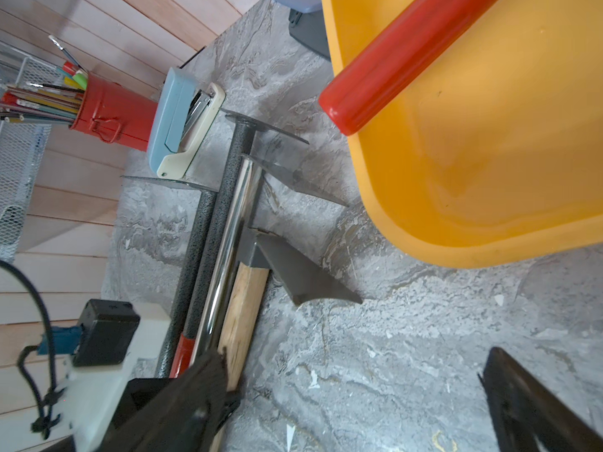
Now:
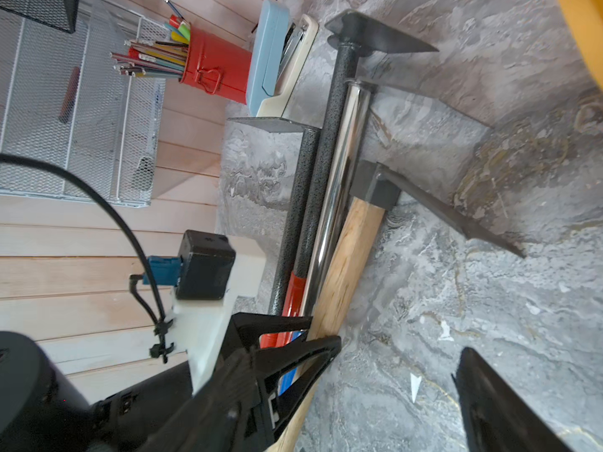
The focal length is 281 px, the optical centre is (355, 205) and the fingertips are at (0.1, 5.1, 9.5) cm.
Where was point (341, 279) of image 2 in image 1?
[232, 338]
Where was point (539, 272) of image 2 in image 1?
[374, 323]
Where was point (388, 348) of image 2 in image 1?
[270, 402]
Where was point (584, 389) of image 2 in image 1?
[401, 415]
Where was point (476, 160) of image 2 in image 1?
[337, 231]
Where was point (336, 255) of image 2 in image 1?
[227, 315]
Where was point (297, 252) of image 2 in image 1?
[188, 312]
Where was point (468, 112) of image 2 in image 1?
[333, 192]
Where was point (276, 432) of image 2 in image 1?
out of view
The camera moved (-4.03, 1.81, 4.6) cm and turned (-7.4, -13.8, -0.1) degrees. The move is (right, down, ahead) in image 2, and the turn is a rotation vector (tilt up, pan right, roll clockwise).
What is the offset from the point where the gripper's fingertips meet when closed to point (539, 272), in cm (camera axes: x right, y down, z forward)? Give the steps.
Same point in image 1: (374, 323)
Lens distortion: small
Without the rotation = (374, 323) rotated by (7.4, 13.8, 0.1) degrees = (442, 287)
Disparity in x = 442 - 539 = -97 px
Pixels from centre = 442 - 355 = 87 px
Depth = (focal length × move right - pixels from centre × move ahead) / disparity = (281 × (-4.03) - 87 × 4.6) / (-97) = (-1132.43 - 400.2) / (-97) = -1532.63 / (-97) = 15.8 cm
Right of the camera ≈ 10.4 cm
Down from the camera ≈ 3.5 cm
Offset = (right, down, depth) - fingertips = (10.4, 3.5, 15.8) - (0.1, 5.1, 9.5) = (10.3, -1.6, 6.3) cm
Between the fingers? no
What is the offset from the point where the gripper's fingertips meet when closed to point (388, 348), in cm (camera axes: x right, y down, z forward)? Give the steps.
Same point in image 1: (270, 402)
Lens distortion: small
Without the rotation = (270, 402) rotated by (7.4, 13.8, 0.1) degrees = (343, 346)
Disparity in x = 343 - 388 = -45 px
Pixels from centre = 343 - 355 = -12 px
Depth = (focal length × move right - pixels from centre × move ahead) / disparity = (281 × (-4.03) - (-12) × 4.6) / (-45) = (-1132.43 - (-55.2)) / (-45) = -1077.23 / (-45) = 23.9 cm
Right of the camera ≈ 2.8 cm
Down from the camera ≈ 11.3 cm
Offset = (right, down, depth) - fingertips = (2.8, 11.3, 23.9) - (0.1, 5.1, 9.5) = (2.7, 6.2, 14.4) cm
Between the fingers? no
